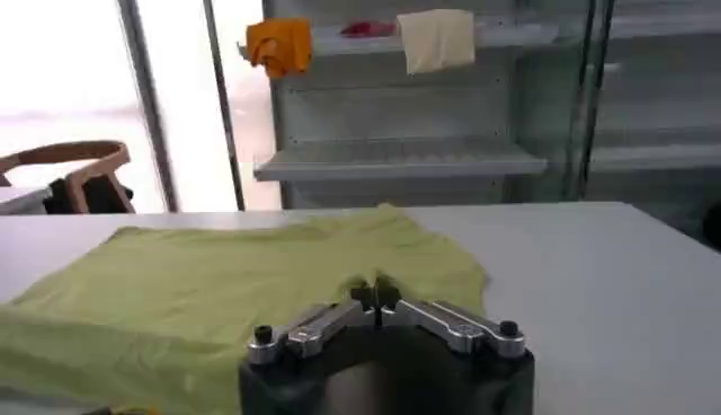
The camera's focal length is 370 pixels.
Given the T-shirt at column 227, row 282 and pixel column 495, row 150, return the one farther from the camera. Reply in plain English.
Comparing pixel column 495, row 150 and the T-shirt at column 227, row 282, the more distant object is pixel column 495, row 150.
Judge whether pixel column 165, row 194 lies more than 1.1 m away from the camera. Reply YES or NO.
YES
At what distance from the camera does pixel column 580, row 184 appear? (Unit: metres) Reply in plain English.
The distance from the camera to pixel column 580, row 184 is 1.02 m.
